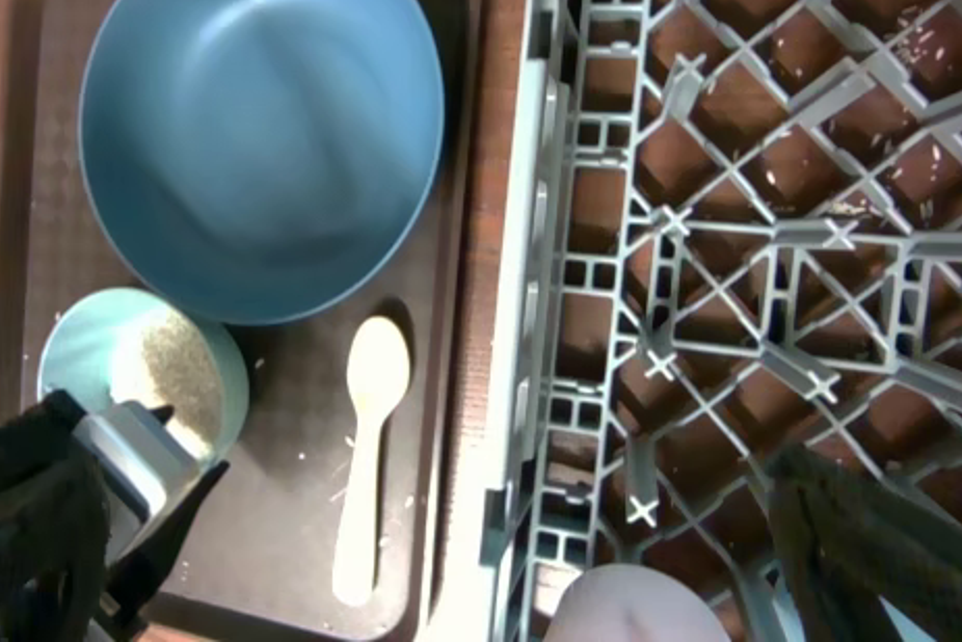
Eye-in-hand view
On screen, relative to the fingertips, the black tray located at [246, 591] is lower.
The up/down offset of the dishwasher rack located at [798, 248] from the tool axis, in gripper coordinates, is 4.4 centimetres down.
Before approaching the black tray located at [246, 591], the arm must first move 10.6 centimetres to the left and 26.5 centimetres down.
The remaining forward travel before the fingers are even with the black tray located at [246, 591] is 20.5 centimetres.
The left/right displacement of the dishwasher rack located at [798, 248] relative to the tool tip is 16.2 centimetres to the right.
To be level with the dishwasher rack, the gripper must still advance 20.0 centimetres.
